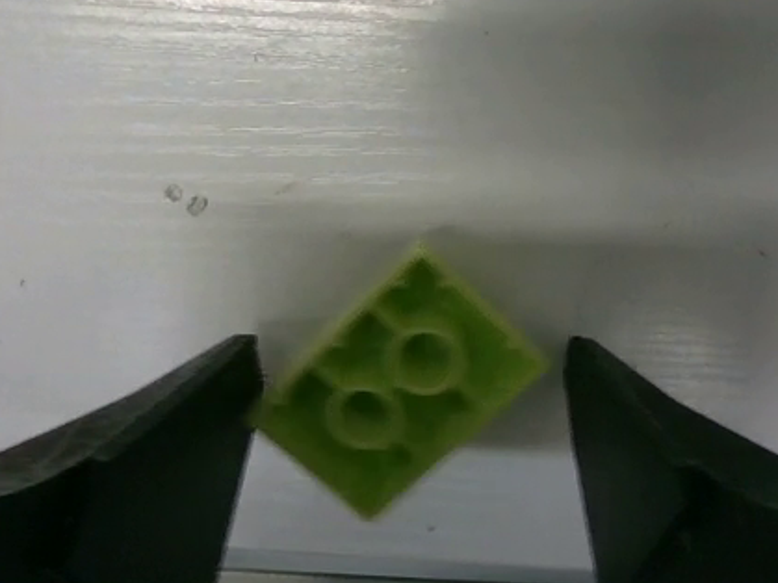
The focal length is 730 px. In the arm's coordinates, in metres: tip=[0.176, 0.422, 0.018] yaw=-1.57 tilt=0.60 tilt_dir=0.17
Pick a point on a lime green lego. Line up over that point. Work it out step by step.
Lime green lego: at (400, 377)
Going straight down, the gripper lands at: (409, 357)
Gap right in the image ≈ 0.001 m
Gap up in the image ≈ 0.003 m
Image right, in the arm's axes = (cos(yaw), sin(yaw)) = (cos(-1.57), sin(-1.57)) = (0.001, -1.000)
Image up, in the arm's axes = (-sin(yaw), cos(yaw)) = (1.000, 0.001)
Move = gap right · image right + gap up · image up = 0.001 · (0.001, -1.000) + 0.003 · (1.000, 0.001) = (0.003, -0.001) m
Goal = tip + move = (0.176, 0.422) + (0.003, -0.001) = (0.179, 0.421) m
Distance to move = √(0.003² + (-0.001)²) = 0.003 m
Already lined up (within 0.02 m)? 0.003 < 0.02, so yes
